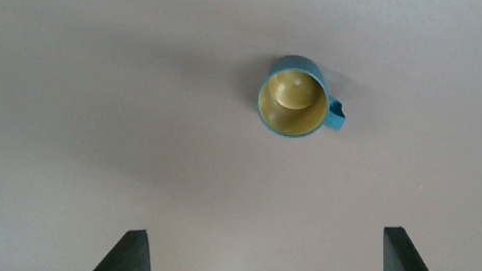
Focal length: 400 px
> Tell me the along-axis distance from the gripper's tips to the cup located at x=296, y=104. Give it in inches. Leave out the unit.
14.6
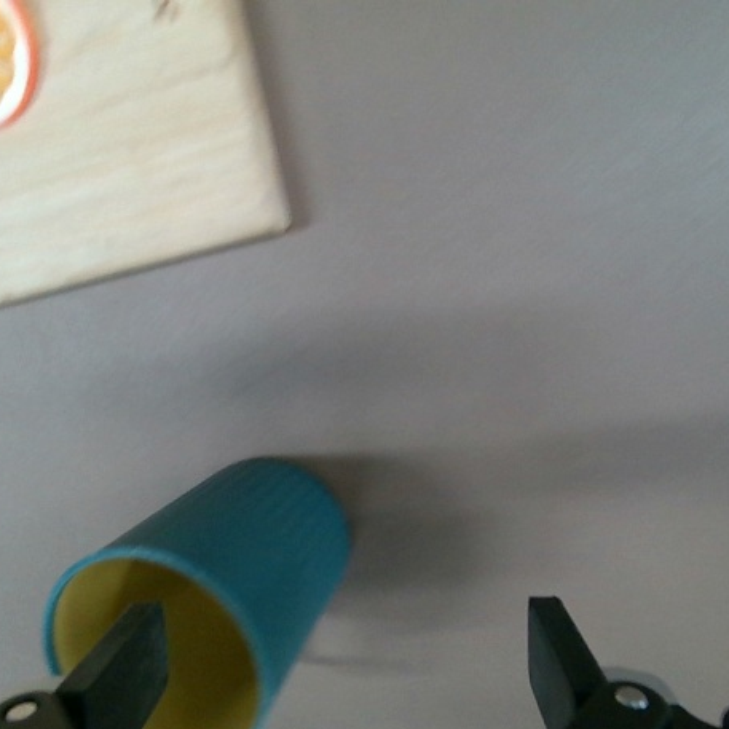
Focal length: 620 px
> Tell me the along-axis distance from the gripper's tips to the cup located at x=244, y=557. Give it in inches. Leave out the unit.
1.3
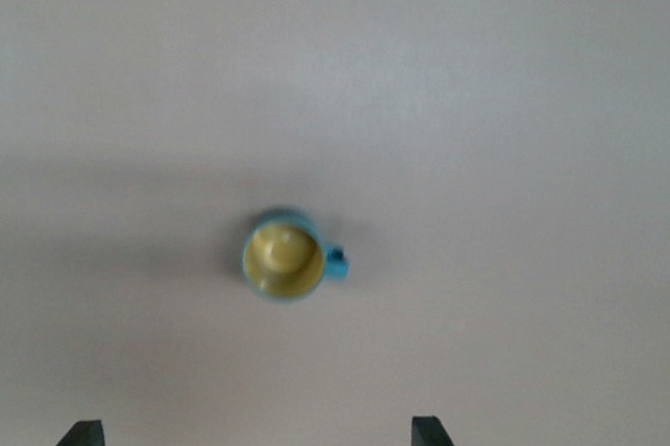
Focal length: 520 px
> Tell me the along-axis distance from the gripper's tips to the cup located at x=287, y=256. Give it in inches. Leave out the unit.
16.7
